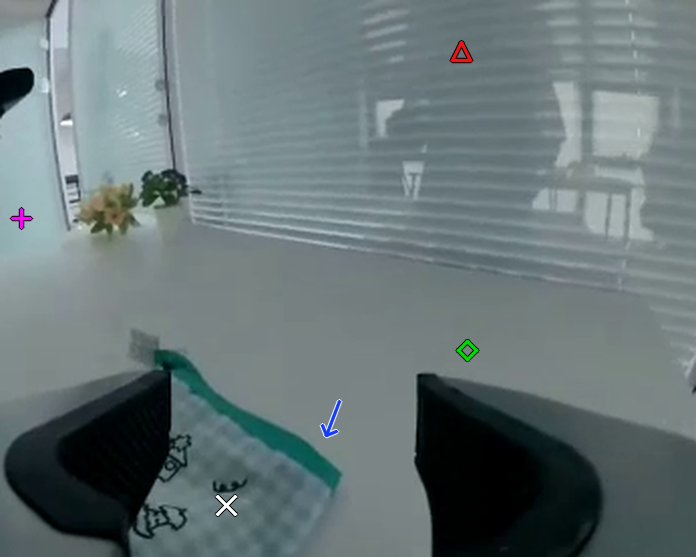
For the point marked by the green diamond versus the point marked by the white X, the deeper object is the point marked by the green diamond.
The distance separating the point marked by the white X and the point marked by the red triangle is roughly 50.1cm.
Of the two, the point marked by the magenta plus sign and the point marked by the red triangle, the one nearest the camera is the point marked by the red triangle.
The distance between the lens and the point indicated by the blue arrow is 19.9cm.
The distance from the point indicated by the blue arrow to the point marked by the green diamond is 15.1cm.
